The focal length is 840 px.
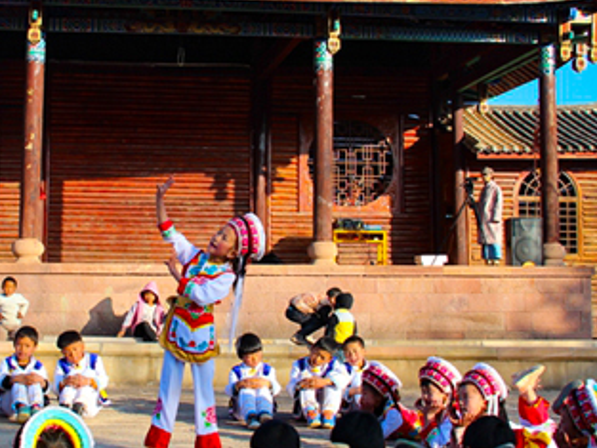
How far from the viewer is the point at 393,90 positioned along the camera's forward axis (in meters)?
16.0

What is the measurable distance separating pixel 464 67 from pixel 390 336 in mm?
5834

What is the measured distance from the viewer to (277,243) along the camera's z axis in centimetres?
1514

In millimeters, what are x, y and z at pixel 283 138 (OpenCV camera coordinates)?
(-295, -1556, 15324)

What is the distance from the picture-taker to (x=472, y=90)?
1630cm

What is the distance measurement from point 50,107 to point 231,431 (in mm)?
9527

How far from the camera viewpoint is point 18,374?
651 cm

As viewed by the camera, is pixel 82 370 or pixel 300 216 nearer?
pixel 82 370

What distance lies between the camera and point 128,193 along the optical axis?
48.4ft

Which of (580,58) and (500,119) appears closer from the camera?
(580,58)

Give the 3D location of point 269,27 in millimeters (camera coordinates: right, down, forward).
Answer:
(-428, -2850, 12247)

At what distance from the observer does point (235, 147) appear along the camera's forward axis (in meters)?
15.1

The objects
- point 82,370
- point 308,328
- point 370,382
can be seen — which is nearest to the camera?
point 370,382

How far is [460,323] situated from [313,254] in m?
2.12

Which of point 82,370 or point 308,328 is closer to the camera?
point 82,370

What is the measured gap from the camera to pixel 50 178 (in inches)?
564

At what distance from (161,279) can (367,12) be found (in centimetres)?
485

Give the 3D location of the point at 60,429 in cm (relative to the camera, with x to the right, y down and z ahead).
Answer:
(-90, 78, 308)

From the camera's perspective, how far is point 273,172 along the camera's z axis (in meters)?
15.3

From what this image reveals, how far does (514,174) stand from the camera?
1624 centimetres

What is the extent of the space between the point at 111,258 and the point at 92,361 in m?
7.70

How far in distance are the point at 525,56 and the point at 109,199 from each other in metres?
7.25

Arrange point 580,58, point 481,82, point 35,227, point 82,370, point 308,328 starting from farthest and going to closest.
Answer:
point 481,82 → point 580,58 → point 35,227 → point 308,328 → point 82,370
